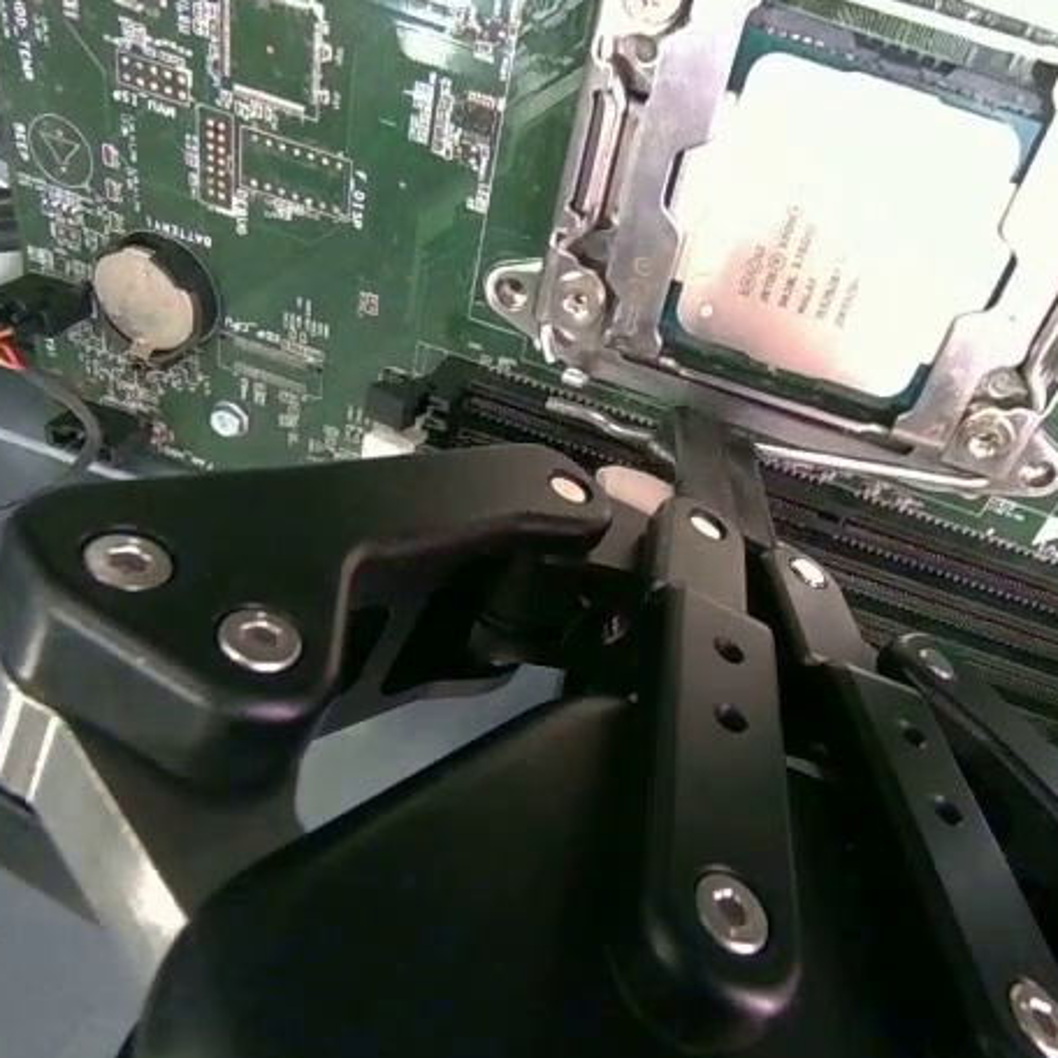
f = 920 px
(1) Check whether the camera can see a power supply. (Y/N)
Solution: N.
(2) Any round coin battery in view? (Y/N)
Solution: Y.
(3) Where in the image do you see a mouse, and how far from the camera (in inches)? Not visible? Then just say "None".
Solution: None
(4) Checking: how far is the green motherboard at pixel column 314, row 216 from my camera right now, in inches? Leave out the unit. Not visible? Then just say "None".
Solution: 6.2
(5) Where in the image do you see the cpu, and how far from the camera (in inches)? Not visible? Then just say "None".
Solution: column 859, row 226, 5.2 in
